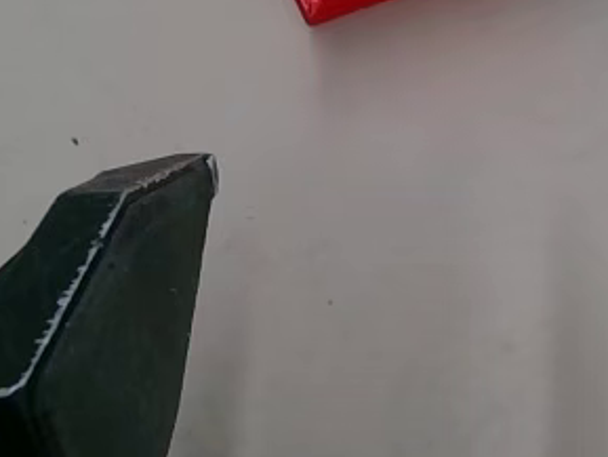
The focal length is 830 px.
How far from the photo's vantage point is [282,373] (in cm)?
17.7

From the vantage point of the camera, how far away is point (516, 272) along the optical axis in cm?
19.0

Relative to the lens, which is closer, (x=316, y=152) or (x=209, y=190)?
(x=209, y=190)

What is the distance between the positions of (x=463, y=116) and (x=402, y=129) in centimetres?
1.6

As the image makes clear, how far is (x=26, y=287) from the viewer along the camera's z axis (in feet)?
0.222

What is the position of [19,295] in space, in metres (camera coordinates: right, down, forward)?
(-0.021, 0.005, 0.067)

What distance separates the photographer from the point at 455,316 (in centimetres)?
18.6

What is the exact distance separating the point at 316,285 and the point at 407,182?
0.104 feet

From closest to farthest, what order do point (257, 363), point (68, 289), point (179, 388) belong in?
point (68, 289), point (179, 388), point (257, 363)

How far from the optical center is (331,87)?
0.192 meters

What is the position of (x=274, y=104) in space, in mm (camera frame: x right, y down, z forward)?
(-6, -28, 189)

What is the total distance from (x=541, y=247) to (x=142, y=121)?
0.095 meters

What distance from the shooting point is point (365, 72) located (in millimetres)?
194

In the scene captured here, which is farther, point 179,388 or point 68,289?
point 179,388

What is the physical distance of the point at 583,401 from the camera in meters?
0.186

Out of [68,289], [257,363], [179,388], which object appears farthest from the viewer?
[257,363]

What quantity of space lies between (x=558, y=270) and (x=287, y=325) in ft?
0.212

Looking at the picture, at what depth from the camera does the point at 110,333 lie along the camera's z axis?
72 millimetres

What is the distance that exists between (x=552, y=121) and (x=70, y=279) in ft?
0.514

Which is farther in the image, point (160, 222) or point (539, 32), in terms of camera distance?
point (539, 32)

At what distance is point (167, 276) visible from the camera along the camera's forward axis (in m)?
0.086

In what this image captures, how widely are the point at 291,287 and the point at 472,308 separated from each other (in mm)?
41

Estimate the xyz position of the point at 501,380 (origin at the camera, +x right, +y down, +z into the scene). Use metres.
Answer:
(0.044, 0.033, 0.184)
